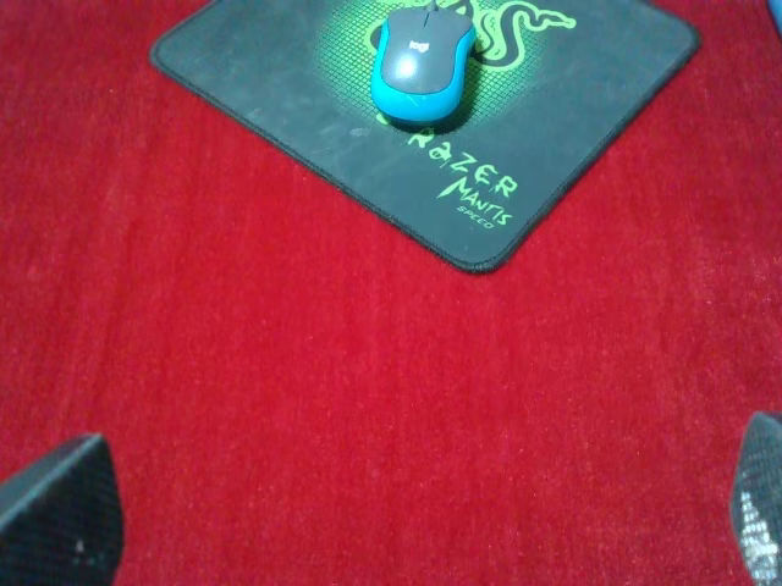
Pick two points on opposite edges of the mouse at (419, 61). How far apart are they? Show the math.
True size ≈ 5.2 cm
Edges: (377, 52), (464, 71)
Size in pixels = √((464 - 377)² + (71 - 52)²) = 89 px
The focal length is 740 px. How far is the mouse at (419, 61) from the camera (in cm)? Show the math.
Distance from the camera = focal length · true size / size in pixels = 740 · 5.2 / 89 = 43.2 cm
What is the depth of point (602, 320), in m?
0.38
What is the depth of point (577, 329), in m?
0.38
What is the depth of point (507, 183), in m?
0.42
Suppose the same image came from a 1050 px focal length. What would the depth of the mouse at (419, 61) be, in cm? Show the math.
Distance from the camera = focal length · true size / size in pixels = 1050 · 5.2 / 89 = 61.3 cm
